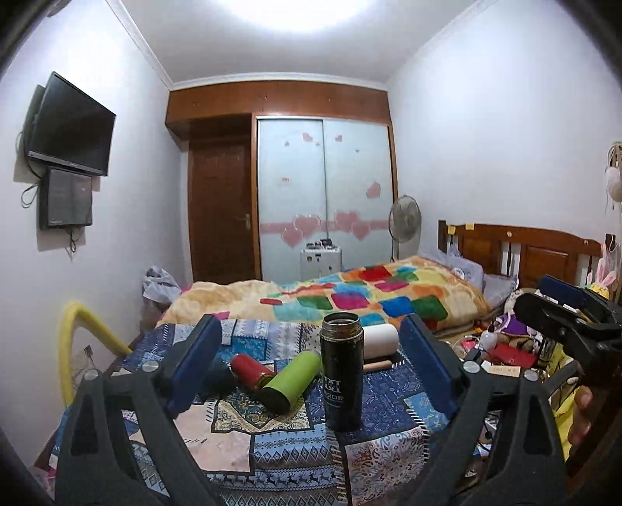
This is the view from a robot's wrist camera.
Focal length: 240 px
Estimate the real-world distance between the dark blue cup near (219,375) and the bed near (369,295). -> approximately 849 mm
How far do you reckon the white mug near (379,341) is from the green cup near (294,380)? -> approximately 231 mm
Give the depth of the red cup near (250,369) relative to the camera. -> approximately 443 mm
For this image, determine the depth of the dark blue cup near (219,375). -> approximately 414 mm
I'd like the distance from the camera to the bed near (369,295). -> approximately 1119 mm
